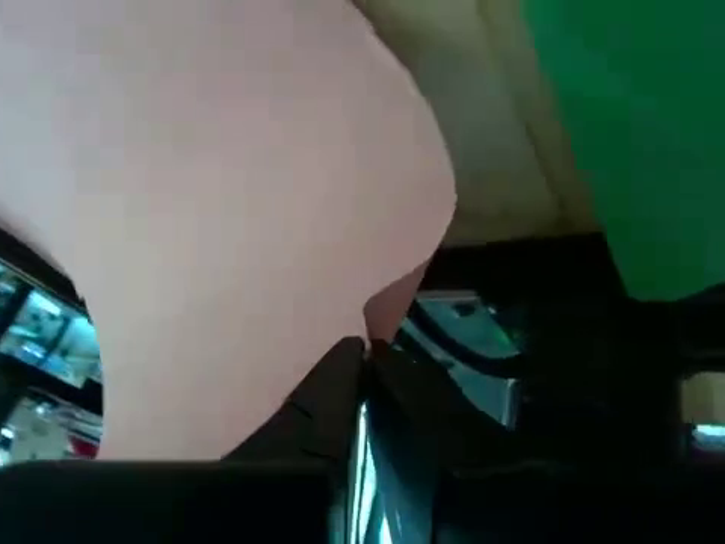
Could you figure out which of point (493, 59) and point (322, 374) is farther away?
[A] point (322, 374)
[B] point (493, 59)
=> B
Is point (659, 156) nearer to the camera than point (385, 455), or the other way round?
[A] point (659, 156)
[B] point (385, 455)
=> B
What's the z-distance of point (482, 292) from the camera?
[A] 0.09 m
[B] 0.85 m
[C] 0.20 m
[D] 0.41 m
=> C
